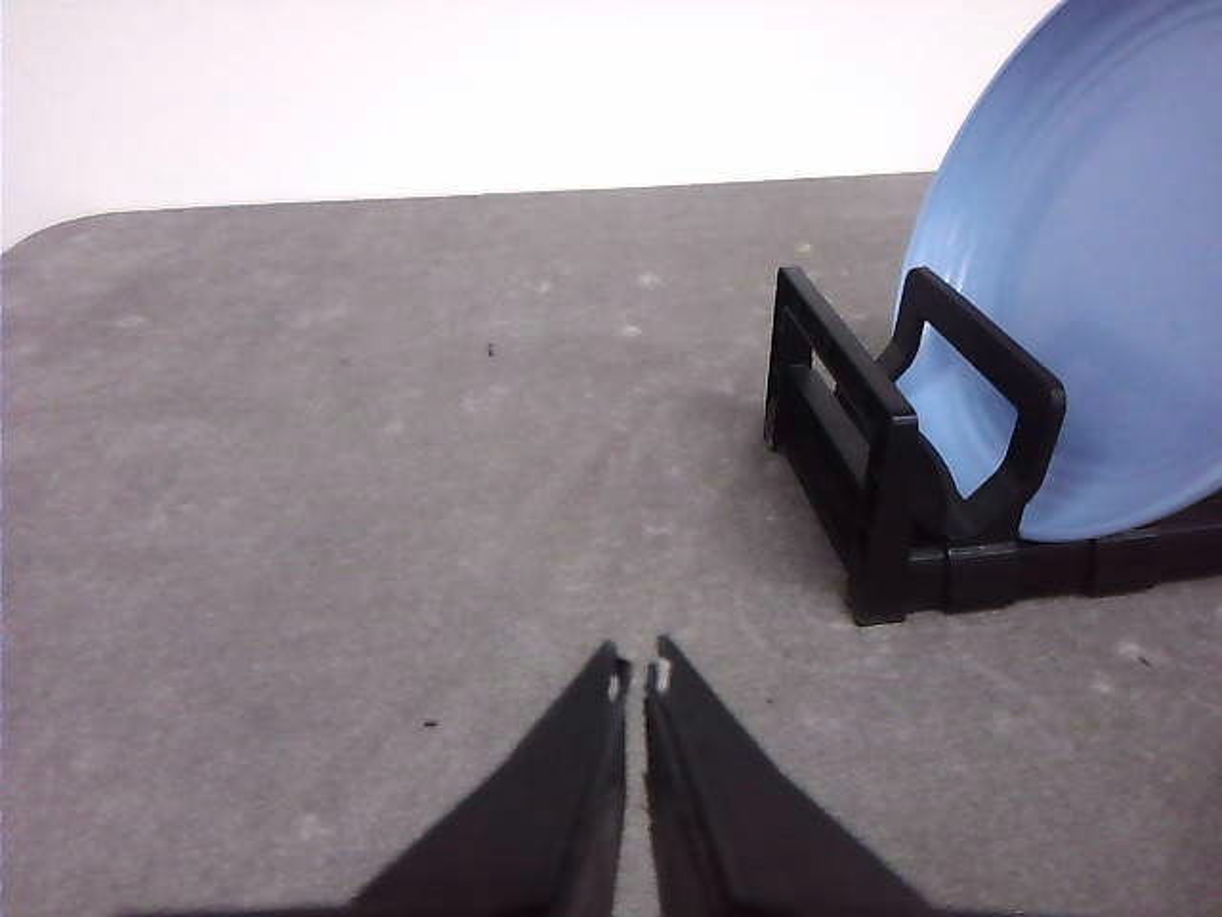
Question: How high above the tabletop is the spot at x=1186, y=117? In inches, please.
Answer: 5.4

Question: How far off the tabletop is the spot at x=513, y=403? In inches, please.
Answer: 0.0

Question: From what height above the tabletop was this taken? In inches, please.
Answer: 8.1

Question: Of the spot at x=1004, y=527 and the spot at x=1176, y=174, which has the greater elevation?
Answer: spot at x=1176, y=174

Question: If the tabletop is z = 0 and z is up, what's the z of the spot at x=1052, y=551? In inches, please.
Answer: 0.8

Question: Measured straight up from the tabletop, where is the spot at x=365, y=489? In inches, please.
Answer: 0.0

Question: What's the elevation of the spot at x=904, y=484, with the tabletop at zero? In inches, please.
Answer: 2.2

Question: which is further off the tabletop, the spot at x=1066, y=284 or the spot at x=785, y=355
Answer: spot at x=1066, y=284

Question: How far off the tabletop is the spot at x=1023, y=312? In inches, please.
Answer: 2.4

